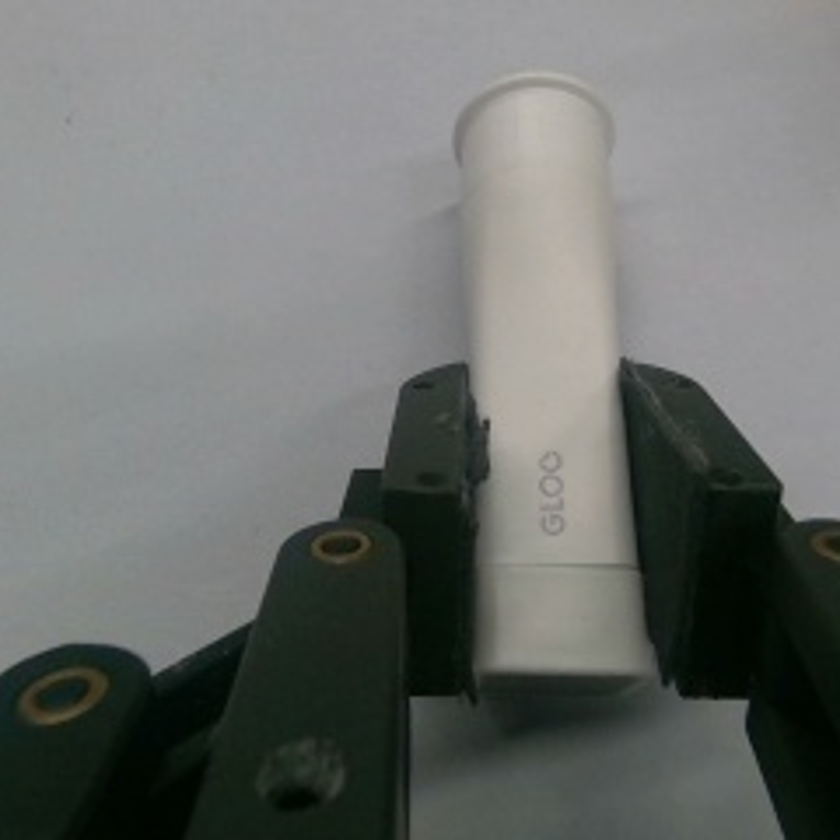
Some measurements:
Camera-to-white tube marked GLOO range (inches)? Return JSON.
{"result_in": 3.4}
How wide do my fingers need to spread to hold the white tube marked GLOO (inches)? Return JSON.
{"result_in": 0.7}
